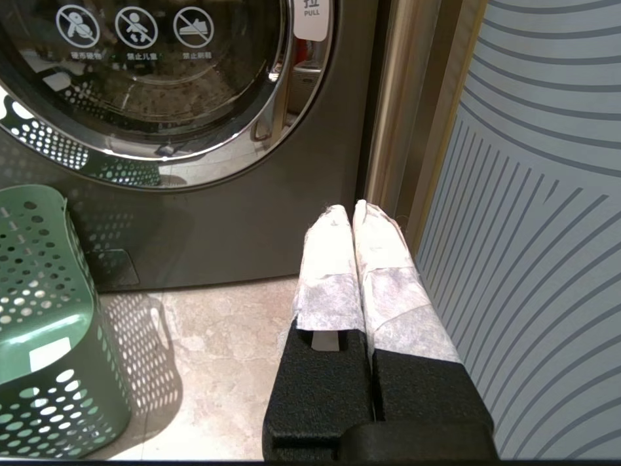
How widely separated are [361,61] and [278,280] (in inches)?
19.32

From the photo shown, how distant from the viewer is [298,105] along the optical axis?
646 mm

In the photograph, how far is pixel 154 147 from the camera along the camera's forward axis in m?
0.66

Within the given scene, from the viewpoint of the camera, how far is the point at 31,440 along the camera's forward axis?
555 mm

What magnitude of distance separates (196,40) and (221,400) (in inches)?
22.87

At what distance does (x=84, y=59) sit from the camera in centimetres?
56.7

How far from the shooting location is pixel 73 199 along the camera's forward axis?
28.48 inches

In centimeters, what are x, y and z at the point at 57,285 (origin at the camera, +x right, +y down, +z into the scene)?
(-48.2, 10.0, 81.3)

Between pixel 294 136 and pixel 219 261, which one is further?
pixel 219 261

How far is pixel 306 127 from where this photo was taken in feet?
2.23

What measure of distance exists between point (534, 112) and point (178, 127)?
535 millimetres

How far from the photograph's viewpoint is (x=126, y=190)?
715 millimetres

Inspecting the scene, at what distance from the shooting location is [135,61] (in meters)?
0.58

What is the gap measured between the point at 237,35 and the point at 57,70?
246mm

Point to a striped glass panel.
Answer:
(583, 227)

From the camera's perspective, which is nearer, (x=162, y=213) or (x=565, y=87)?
(x=565, y=87)

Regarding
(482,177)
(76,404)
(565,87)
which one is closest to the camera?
(565,87)

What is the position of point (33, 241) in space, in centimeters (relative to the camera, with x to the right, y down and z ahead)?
(-48.4, 1.5, 74.5)
